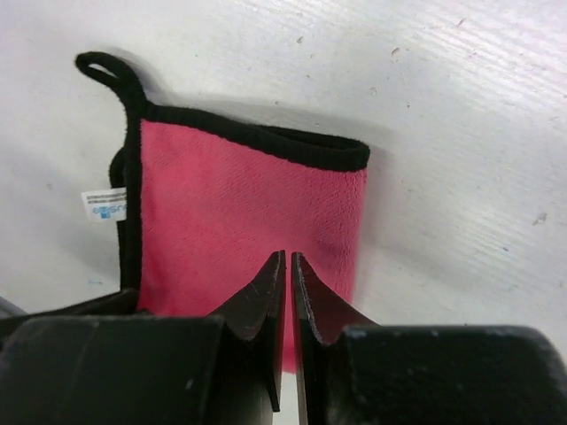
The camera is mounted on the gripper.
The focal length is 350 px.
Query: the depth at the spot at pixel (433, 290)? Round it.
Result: 7 inches
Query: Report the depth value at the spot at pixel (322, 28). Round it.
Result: 6 inches
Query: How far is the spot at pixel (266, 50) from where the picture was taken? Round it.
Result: 7 inches
